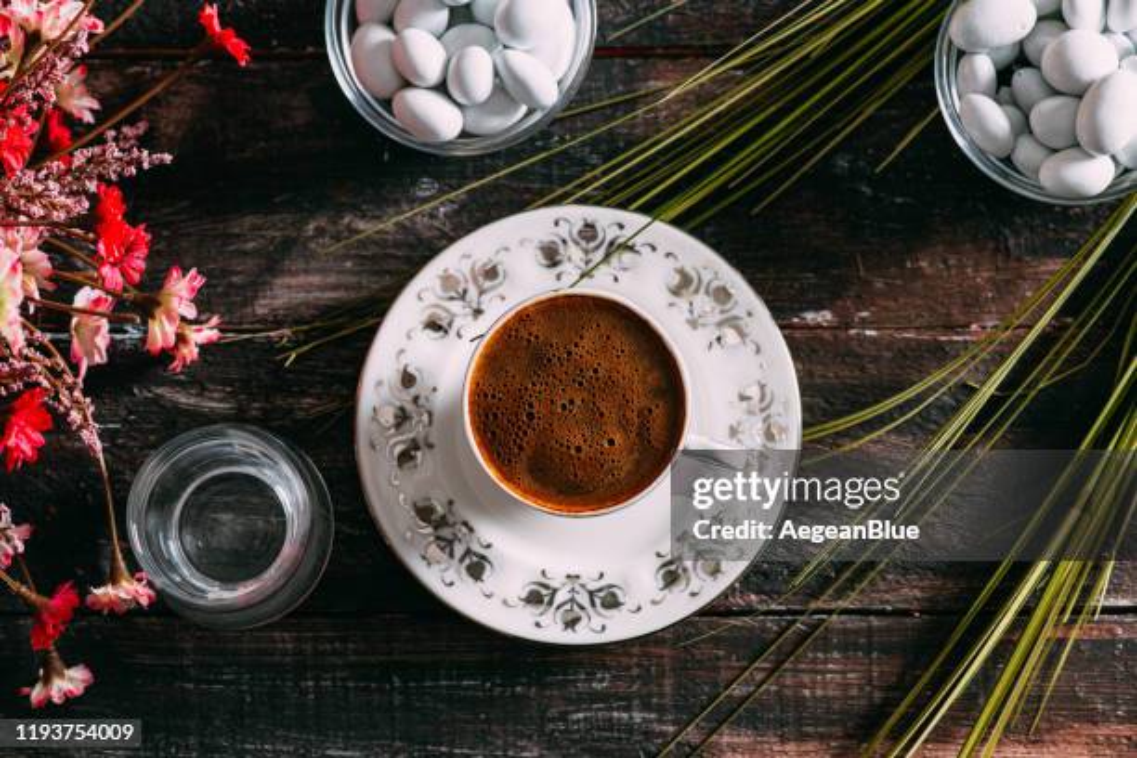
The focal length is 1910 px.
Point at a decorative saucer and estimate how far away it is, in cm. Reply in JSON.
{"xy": [519, 537], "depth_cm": 54.4}
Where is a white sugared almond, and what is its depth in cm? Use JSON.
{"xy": [376, 60], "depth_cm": 54.8}
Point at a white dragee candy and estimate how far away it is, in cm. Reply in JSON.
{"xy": [1078, 60], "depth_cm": 52.7}
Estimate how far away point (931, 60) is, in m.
0.564
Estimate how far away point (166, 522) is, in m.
0.566
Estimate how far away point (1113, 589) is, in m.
0.572
